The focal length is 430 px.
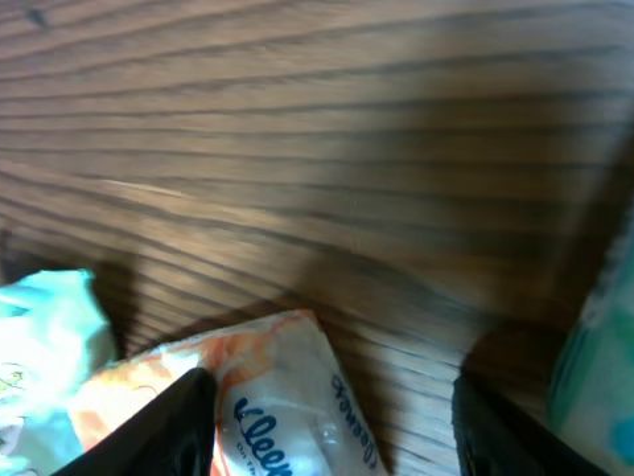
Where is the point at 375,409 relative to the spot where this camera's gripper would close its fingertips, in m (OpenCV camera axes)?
(0.009, 0.009, 0.013)

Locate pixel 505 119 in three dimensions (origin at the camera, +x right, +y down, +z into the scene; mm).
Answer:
(37, -23, 80)

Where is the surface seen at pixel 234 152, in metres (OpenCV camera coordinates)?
(-0.020, -0.021, 0.109)

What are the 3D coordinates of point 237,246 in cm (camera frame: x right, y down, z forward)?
(-2.1, 0.2, 11.5)

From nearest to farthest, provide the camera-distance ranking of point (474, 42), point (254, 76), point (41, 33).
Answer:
1. point (474, 42)
2. point (254, 76)
3. point (41, 33)

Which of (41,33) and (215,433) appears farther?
(41,33)

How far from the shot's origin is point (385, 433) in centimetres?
10.8

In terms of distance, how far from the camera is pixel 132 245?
0.132 meters

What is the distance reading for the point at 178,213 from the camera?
0.122 m

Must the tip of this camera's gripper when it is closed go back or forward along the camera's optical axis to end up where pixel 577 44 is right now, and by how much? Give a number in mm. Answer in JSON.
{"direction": "back", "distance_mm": 22}

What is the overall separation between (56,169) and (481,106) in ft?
0.421

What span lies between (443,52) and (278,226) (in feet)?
0.180

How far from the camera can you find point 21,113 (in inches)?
5.55

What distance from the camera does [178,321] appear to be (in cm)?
13.1

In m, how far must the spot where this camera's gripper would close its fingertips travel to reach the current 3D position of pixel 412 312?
0.024

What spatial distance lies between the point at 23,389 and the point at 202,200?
6.8 cm

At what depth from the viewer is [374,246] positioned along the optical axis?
0.322ft

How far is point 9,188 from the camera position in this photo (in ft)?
0.500

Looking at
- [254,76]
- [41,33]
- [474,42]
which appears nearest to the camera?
[474,42]

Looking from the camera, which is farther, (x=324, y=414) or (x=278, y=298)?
(x=278, y=298)

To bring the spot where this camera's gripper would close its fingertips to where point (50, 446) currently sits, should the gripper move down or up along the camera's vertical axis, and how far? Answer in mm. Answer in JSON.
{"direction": "down", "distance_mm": 24}

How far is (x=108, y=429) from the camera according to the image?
114 millimetres

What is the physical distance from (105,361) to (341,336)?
0.070 metres

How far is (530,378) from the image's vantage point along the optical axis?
0.089 meters

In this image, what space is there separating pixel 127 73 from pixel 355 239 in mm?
78
